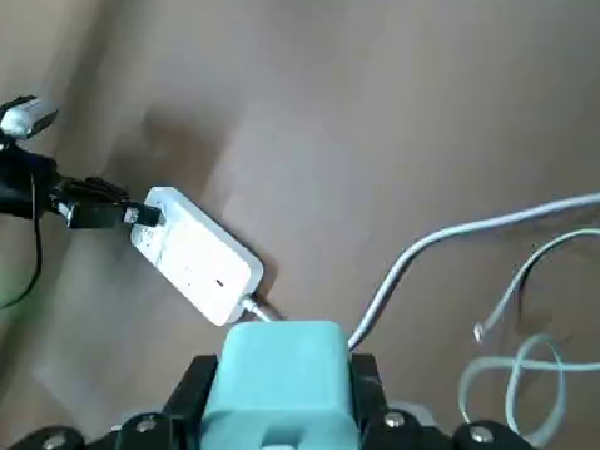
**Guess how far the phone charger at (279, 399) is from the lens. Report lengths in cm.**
13.1

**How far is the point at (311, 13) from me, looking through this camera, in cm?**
51.5

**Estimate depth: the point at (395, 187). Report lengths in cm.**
47.9

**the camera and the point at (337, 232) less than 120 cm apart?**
yes

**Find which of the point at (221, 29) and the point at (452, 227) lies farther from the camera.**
point at (221, 29)

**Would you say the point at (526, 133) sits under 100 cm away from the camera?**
yes

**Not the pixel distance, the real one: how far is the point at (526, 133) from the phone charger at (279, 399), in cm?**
37.4

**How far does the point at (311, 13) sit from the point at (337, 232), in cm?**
23.9

